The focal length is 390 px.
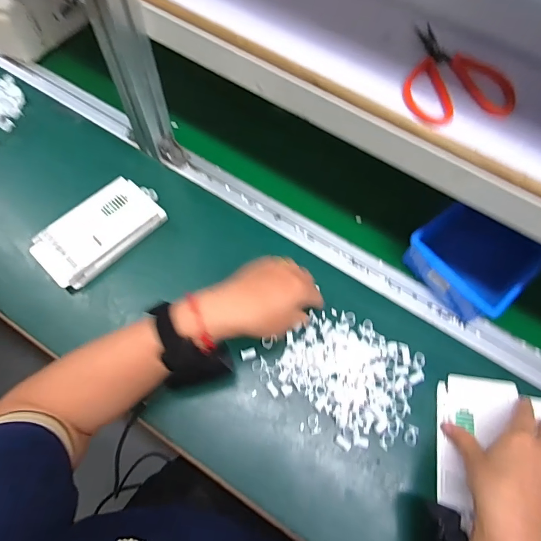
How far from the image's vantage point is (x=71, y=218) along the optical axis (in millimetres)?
503

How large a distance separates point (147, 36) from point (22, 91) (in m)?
0.31

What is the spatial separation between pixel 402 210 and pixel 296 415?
342 mm

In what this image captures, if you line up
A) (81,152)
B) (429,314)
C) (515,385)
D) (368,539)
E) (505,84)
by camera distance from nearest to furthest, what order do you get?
(505,84), (368,539), (515,385), (429,314), (81,152)

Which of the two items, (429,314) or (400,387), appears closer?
(400,387)

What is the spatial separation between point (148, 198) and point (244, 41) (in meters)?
0.24

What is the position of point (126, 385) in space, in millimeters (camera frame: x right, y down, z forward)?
(-137, 109, 368)

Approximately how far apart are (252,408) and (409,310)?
9.40 inches

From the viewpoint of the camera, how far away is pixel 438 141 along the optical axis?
13.69 inches

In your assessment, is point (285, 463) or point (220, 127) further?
point (220, 127)

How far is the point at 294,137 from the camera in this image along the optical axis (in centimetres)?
65.1

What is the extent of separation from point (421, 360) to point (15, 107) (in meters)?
0.70

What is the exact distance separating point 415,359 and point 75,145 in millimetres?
581

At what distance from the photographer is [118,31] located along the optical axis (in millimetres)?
410

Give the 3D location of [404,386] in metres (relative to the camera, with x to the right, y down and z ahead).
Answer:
(0.160, 0.138, 0.461)

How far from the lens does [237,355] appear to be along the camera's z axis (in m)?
0.46

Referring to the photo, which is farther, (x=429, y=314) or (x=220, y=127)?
(x=220, y=127)

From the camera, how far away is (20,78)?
24.63 inches

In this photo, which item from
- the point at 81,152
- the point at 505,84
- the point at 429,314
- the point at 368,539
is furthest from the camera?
the point at 81,152

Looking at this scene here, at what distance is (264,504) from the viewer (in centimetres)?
41.6

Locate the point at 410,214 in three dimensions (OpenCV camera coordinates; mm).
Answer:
(211, -84, 582)

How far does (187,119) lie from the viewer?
62.4 cm

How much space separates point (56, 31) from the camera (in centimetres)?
65.2
